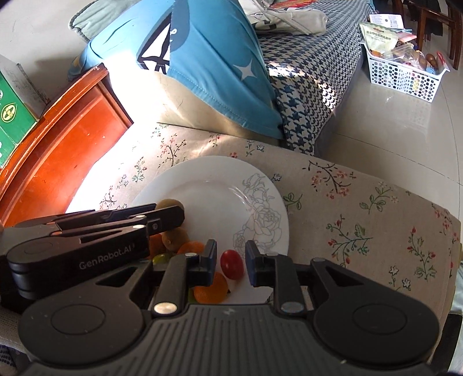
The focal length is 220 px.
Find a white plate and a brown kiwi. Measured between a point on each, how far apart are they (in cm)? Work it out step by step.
White plate: pixel (232, 204), depth ≈ 22.4 cm
Brown kiwi: pixel (174, 238), depth ≈ 19.8 cm
Difference across the image ≈ 6.4 cm
Depth difference = 22.4 - 19.8 = 2.6 cm
Total distance = sqrt(difference across the image^2 + depth difference^2) = sqrt(6.4^2 + 2.6^2) = 6.9 cm
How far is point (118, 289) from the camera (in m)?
0.061
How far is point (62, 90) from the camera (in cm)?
44.8
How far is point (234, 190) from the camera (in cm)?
22.9
